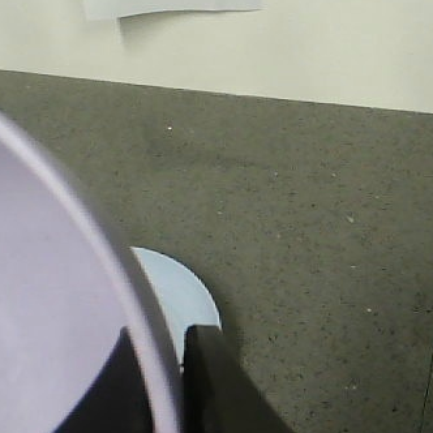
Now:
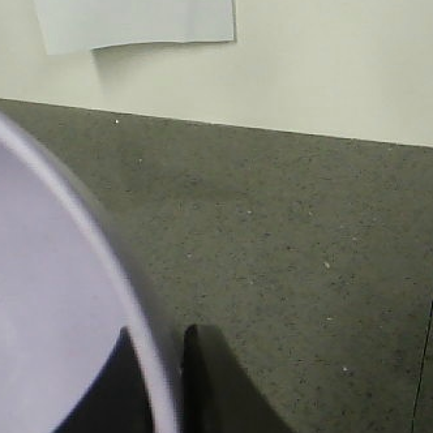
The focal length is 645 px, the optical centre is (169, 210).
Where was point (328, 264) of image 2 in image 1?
[351, 219]
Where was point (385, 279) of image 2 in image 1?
[405, 232]
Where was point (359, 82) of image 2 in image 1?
[380, 52]
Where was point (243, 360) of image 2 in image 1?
[272, 303]
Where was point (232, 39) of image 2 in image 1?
[261, 7]
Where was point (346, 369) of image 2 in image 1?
[370, 310]
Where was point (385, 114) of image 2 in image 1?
[405, 82]
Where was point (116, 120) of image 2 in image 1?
[146, 92]
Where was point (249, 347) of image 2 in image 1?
[278, 292]
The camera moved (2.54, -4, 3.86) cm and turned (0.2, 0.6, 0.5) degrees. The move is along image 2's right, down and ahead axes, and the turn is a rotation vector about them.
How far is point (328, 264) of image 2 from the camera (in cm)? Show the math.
Same point in image 1: (351, 219)
Lens distortion: small
Without the rotation = (351, 219) rotated by (-0.2, -0.6, -0.5) degrees = (344, 220)
Parallax in y = 220 − 264 = -44 px
Pixels from centre = 220 − 210 = 10 px
Depth = (focal length × move down − pixels from centre × move ahead) ÷ parallax = (645 × (-4) − 10 × 3.86) ÷ (-44) = (-2580 − 38.6) ÷ (-44) = -2618.6 ÷ (-44) = 59.5 cm
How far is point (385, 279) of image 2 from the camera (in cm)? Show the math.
Same point in image 1: (405, 232)
Lens distortion: small
Without the rotation = (405, 232) rotated by (-0.2, -0.6, -0.5) degrees = (398, 232)
Parallax in y = 232 − 279 = -47 px
Pixels from centre = 232 − 210 = 22 px
Depth = (focal length × move down − pixels from centre × move ahead) ÷ parallax = (645 × (-4) − 22 × 3.86) ÷ (-47) = (-2580 − 84.92) ÷ (-47) = -2664.92 ÷ (-47) = 56.7 cm
